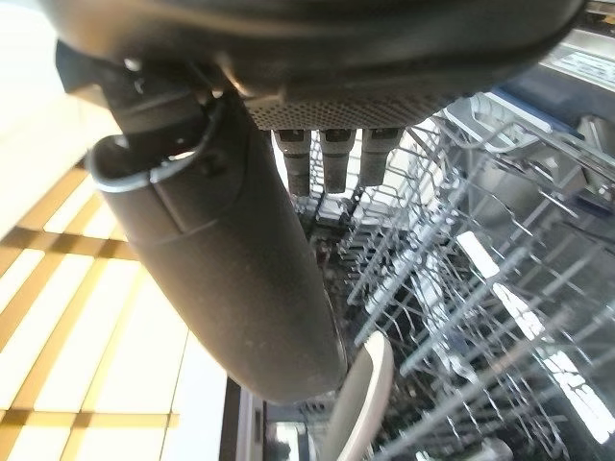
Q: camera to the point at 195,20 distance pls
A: 4 centimetres
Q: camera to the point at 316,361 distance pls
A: 8 centimetres
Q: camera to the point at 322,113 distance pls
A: 7 centimetres
